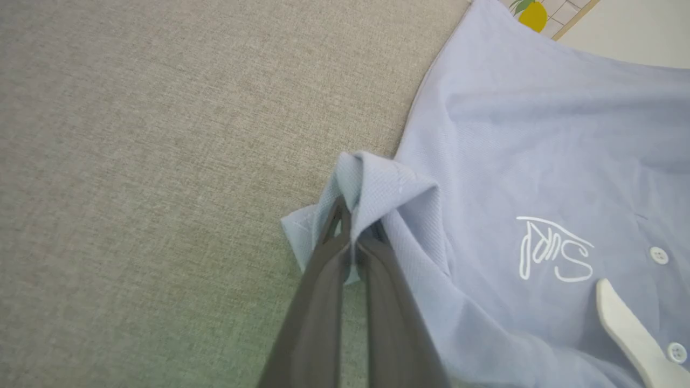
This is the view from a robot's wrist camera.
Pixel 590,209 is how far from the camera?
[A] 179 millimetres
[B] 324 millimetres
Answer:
[A] 179 millimetres
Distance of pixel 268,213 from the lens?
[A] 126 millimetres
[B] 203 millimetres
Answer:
[A] 126 millimetres
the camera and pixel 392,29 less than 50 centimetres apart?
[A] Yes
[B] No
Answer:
[A] Yes
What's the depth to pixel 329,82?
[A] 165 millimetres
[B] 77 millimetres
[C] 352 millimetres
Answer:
[A] 165 millimetres
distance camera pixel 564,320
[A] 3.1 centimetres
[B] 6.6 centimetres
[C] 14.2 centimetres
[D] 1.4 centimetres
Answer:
[C] 14.2 centimetres
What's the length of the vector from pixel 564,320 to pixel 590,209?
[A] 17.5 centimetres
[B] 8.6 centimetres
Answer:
[B] 8.6 centimetres
